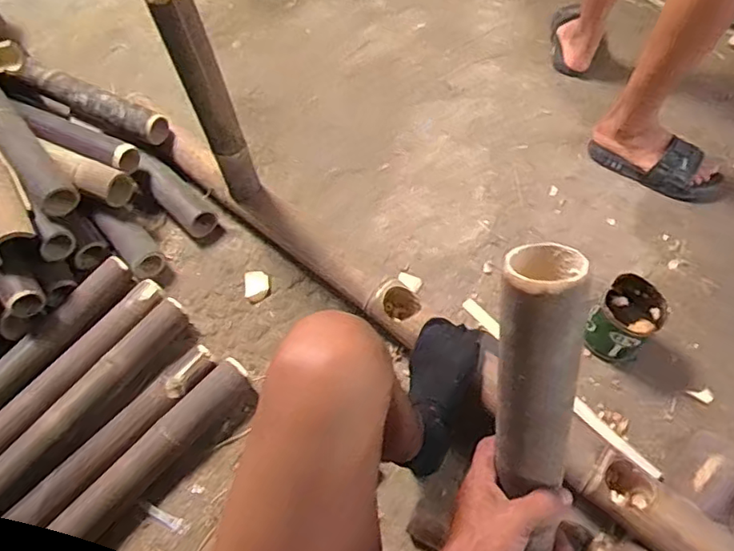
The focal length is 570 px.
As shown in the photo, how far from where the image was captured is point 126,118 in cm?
113.6

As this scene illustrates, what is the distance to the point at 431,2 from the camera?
153.7cm

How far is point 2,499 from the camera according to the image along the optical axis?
780 mm

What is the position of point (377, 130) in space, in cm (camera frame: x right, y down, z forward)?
(2.3, -32.7, 128.3)

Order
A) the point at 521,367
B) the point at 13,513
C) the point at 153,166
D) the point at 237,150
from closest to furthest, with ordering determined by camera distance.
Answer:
the point at 521,367 → the point at 13,513 → the point at 237,150 → the point at 153,166

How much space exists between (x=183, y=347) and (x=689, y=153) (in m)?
1.021

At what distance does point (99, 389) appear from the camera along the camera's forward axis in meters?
0.874

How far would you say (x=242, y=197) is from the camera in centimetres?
106.9

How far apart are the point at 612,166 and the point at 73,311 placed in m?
1.075

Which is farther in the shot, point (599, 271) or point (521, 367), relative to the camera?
point (599, 271)

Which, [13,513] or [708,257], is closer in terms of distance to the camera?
[13,513]

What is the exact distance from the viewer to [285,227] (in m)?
1.049

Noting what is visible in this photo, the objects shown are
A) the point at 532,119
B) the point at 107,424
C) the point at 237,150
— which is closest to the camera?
the point at 107,424

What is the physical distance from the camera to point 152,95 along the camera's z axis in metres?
1.421

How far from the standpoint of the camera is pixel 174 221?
3.670 ft

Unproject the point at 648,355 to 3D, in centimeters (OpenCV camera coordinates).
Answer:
(46.1, 13.0, 93.7)

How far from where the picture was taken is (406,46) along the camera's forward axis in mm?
1442

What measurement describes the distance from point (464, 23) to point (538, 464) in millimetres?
1298

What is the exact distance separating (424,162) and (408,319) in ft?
1.419

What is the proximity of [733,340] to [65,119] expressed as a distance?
4.559 ft

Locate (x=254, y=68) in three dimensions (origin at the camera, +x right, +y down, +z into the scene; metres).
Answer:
(-0.284, -0.521, 1.421)

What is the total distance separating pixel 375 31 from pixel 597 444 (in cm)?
115.9

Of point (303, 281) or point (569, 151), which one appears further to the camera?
point (569, 151)
